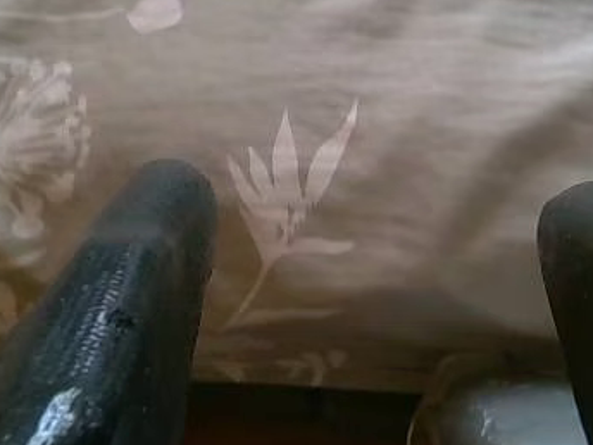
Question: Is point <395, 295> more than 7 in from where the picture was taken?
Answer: yes

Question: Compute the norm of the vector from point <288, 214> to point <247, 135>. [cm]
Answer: approximately 3.5 cm

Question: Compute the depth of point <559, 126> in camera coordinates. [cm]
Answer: approximately 25.8 cm

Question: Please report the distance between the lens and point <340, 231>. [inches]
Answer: approximately 10.5 in

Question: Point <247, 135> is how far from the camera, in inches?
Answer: approximately 10.6 in

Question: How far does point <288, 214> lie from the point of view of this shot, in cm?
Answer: approximately 26.8 cm

